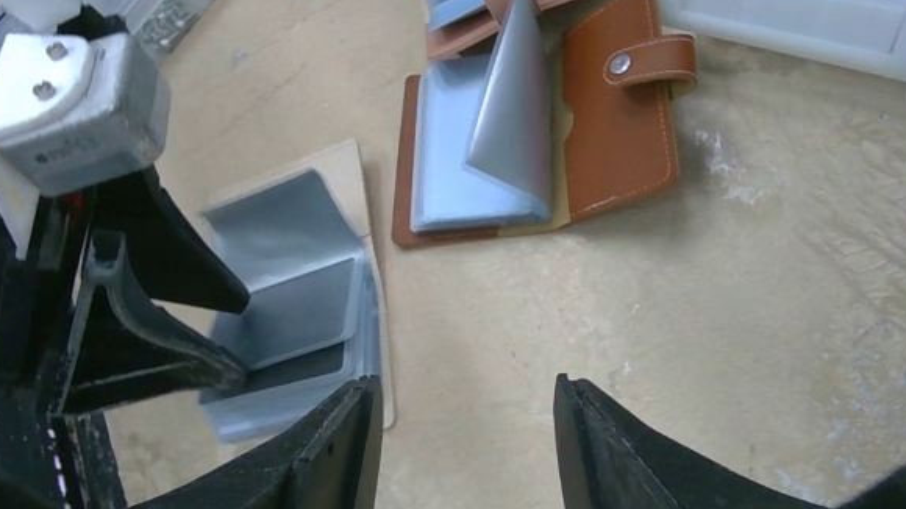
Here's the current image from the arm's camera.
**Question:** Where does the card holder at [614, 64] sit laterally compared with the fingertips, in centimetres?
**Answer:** right 6.4 cm

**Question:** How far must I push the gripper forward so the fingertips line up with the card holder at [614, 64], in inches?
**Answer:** approx. 7.3 in

